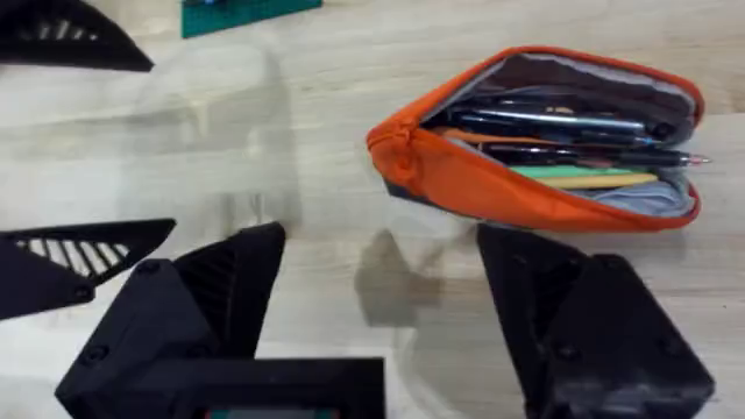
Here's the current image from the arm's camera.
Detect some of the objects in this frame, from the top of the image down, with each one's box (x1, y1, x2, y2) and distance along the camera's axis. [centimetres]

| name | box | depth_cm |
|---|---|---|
| orange pencil case | [367, 47, 704, 232] | 29.4 |
| black pen | [448, 107, 661, 147] | 30.4 |
| black pen | [471, 142, 710, 168] | 31.7 |
| green pen | [509, 165, 644, 178] | 31.8 |
| yellow pen | [534, 173, 658, 190] | 30.6 |

